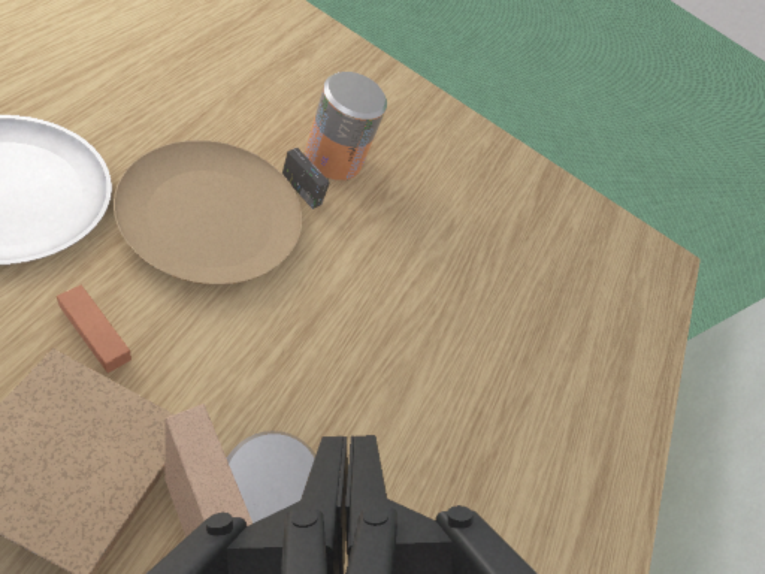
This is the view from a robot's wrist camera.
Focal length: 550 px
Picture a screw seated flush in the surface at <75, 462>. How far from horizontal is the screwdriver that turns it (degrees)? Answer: 90
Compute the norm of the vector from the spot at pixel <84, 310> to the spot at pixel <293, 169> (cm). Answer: 27.1
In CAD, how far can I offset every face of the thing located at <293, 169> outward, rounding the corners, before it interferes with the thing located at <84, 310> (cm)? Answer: 25.7
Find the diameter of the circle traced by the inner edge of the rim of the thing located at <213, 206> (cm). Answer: 18.7
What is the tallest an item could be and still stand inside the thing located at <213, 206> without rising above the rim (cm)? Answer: 1.7
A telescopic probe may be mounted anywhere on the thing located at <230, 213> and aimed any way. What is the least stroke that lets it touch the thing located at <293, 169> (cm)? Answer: 1.2
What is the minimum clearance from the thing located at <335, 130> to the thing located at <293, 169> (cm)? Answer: 2.3
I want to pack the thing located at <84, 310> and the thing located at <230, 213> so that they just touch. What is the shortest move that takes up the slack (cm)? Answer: 5.6
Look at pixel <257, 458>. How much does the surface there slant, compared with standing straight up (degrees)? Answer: 90
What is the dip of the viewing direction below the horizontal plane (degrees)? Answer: 53
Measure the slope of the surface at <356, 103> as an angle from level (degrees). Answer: 1
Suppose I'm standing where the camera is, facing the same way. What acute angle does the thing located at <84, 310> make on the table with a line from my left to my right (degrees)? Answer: 47
